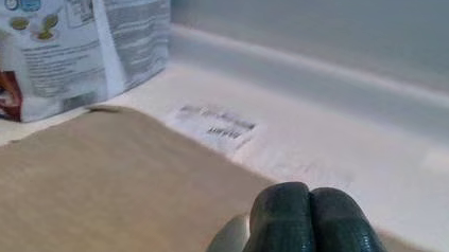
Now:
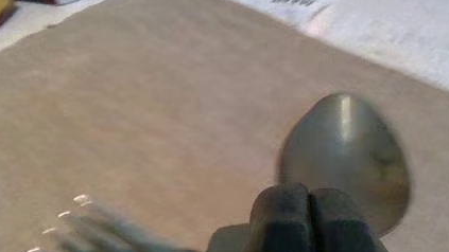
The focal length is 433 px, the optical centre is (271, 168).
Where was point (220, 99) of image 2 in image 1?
[157, 211]
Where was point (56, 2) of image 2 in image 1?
[21, 120]
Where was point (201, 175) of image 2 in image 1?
out of view
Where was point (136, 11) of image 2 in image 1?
[91, 133]
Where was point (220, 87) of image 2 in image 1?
[158, 201]
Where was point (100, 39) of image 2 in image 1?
[57, 155]
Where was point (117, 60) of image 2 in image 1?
[71, 175]
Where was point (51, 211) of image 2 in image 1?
out of view
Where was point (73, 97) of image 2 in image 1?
[30, 205]
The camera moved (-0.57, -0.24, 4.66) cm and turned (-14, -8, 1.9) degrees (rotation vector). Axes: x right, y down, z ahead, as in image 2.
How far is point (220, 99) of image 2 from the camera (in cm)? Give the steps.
In image 1: (157, 211)
Lens distortion: small
Corrected for the turn = (157, 211) rotated by (14, 8, -1.9) degrees = (219, 107)
Shift in y = 107 - 99 = 8 px, too small to triangulate
Depth by eye ≈ 18.4 cm
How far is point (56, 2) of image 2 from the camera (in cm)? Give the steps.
In image 1: (21, 120)
Lens distortion: small
Corrected for the turn = (21, 120) rotated by (14, 8, -1.9) degrees = (82, 22)
Shift in x = 82 - 56 = 26 px
Pixels from centre = 82 - 271 = -189 px
Depth = (focal length * move right - pixels from centre * move ahead) / shift = (433 * (-0.57) - (-189) * 4.66) / 26 = (-246.81 - (-880.74)) / 26 = 633.93 / 26 = 24.4 cm
